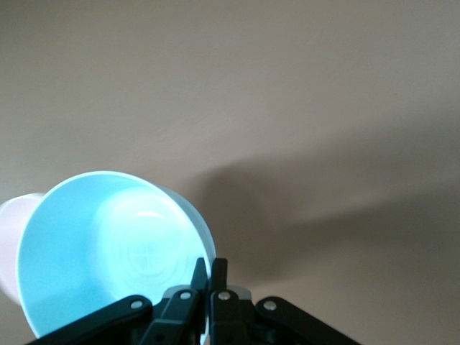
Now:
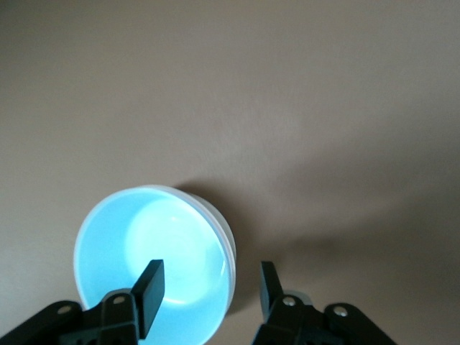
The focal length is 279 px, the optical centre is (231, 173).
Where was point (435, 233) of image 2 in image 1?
[250, 258]
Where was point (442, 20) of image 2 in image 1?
[276, 106]
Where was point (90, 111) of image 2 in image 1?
[13, 114]
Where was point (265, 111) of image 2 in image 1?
[148, 146]
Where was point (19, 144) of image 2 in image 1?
out of view
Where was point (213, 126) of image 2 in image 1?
[109, 148]
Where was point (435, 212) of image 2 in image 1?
[252, 244]
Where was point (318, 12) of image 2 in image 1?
[194, 76]
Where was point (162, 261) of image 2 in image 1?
moved
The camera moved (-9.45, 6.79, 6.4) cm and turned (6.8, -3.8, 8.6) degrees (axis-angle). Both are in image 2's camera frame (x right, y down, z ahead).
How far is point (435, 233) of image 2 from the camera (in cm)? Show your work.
In image 1: (250, 258)
Lens distortion: small
Without the rotation = (250, 258) rotated by (-6.8, 3.8, -8.6) degrees = (286, 291)
Disparity in x = 286 - 435 = -149 px
Pixels from centre = 286 - 231 = 55 px
Depth = (focal length * move right - pixels from centre * move ahead) / disparity = (279 * (-9.45) - 55 * 6.4) / (-149) = (-2636.55 - 352) / (-149) = -2988.55 / (-149) = 20.1 cm
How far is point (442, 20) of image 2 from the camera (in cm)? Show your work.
In image 1: (276, 106)
Lens distortion: small
Without the rotation = (276, 106) rotated by (-6.8, 3.8, -8.6) degrees = (286, 132)
Disparity in x = 286 - 442 = -156 px
Pixels from centre = 286 - 231 = 55 px
Depth = (focal length * move right - pixels from centre * move ahead) / disparity = (279 * (-9.45) - 55 * 6.4) / (-156) = (-2636.55 - 352) / (-156) = -2988.55 / (-156) = 19.2 cm
